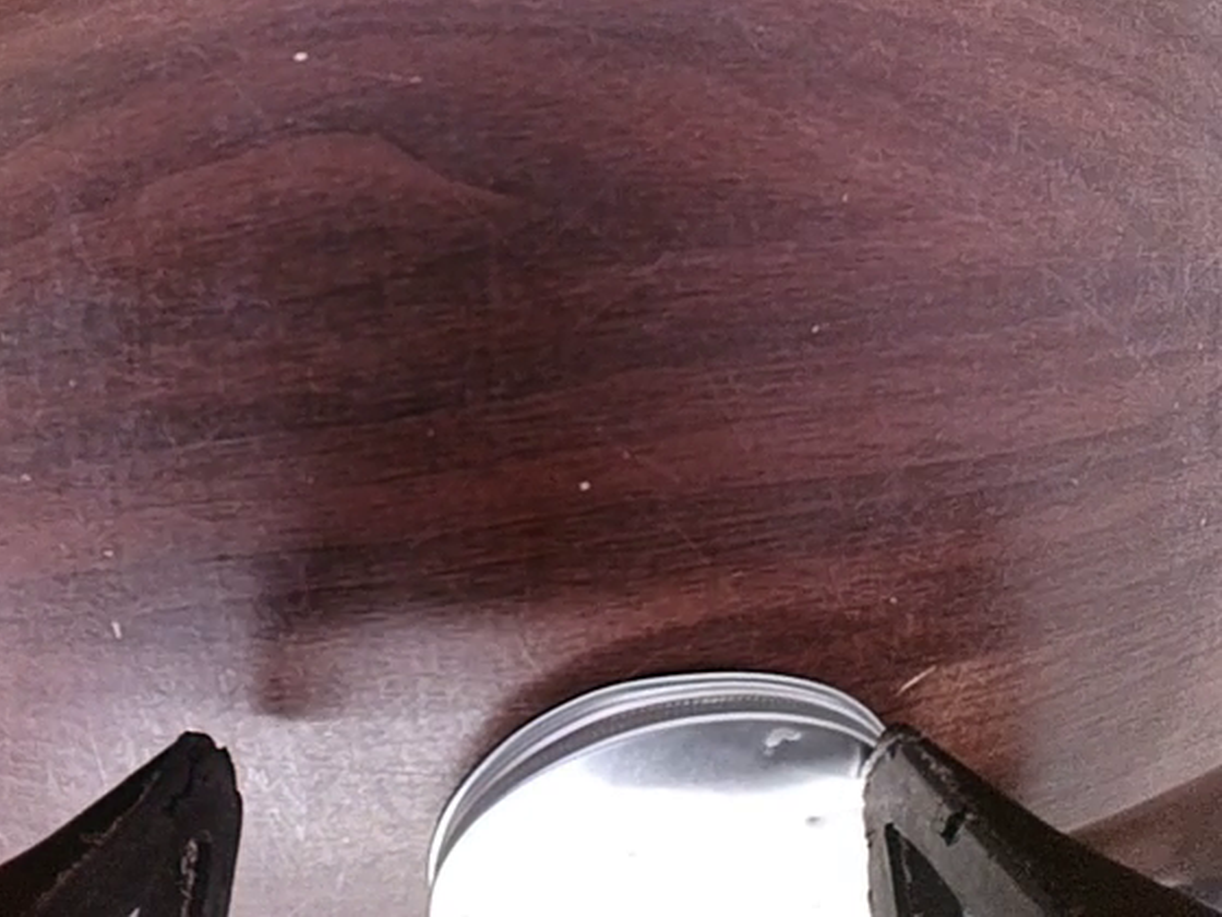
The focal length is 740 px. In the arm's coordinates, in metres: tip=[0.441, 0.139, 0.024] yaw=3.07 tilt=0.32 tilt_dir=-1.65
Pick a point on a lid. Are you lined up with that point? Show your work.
Lid: pixel (701, 789)
Where the gripper would land: (546, 784)
Gap right in the picture ≈ 0.022 m
Gap up in the picture ≈ -0.002 m
Picture right, in the arm's axes = (cos(yaw), sin(yaw)) = (cos(3.07), sin(3.07)) = (-0.997, 0.072)
Picture up, in the arm's axes = (-sin(yaw), cos(yaw)) = (-0.072, -0.997)
Move = gap right × picture right + gap up × picture up = 0.022 × (-0.997, 0.072) + (-0.002) × (-0.072, -0.997) = (-0.022, 0.004) m
Target = tip + move = (0.441, 0.139) + (-0.022, 0.004) = (0.419, 0.143) m
Distance to move = √((-0.022)² + 0.004²) = 0.022 m
Lined up (within 0.02 m)? 0.022 ≥ 0.02, so no
